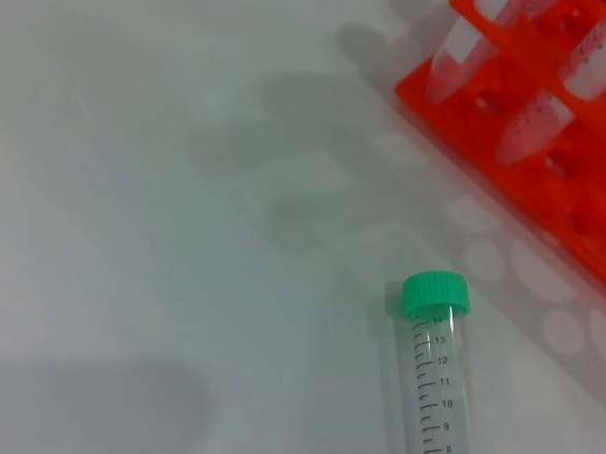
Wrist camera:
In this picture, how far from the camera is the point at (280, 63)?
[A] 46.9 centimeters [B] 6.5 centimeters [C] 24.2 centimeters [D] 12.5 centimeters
[C] 24.2 centimeters
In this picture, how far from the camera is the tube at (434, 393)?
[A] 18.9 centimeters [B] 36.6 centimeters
[A] 18.9 centimeters
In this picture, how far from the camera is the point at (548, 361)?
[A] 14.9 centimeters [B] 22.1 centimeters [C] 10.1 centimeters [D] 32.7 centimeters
[B] 22.1 centimeters
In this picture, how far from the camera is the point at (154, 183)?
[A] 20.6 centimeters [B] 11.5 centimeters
[A] 20.6 centimeters
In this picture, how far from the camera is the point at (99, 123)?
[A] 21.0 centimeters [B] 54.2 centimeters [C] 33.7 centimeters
[A] 21.0 centimeters
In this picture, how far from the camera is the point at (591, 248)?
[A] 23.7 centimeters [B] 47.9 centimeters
[A] 23.7 centimeters
